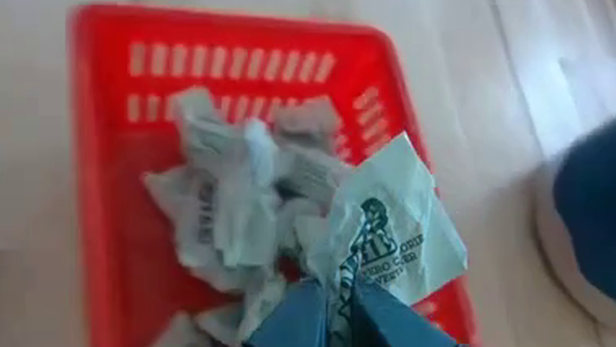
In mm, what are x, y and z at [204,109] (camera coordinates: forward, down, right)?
(194, -23, -37)

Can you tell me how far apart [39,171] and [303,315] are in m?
0.15

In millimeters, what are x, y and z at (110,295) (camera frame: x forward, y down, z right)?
(136, 32, -52)

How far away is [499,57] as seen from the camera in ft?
1.03

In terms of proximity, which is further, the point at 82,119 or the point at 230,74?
the point at 230,74

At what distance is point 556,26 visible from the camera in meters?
0.35

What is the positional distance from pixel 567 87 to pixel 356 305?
0.28 meters

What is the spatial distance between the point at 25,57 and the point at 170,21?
0.08m

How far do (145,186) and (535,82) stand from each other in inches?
9.23

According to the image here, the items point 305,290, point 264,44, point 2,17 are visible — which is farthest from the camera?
point 2,17

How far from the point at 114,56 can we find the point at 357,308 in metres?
0.13

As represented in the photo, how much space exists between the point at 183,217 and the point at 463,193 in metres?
0.14

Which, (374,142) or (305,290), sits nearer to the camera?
(305,290)

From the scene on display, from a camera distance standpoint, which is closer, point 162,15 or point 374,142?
point 162,15

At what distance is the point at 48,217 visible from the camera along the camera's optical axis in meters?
0.19

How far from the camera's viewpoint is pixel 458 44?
30.7cm

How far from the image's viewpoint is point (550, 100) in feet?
1.03

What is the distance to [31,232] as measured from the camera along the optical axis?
18.2cm

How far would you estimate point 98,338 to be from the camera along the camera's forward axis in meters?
0.12

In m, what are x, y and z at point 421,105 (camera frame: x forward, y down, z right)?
(0.276, -0.035, 0.058)

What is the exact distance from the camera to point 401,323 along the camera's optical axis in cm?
8.3

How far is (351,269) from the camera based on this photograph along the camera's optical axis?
0.11 m

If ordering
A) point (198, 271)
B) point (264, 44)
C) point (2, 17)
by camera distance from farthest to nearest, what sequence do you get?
point (2, 17) > point (264, 44) > point (198, 271)
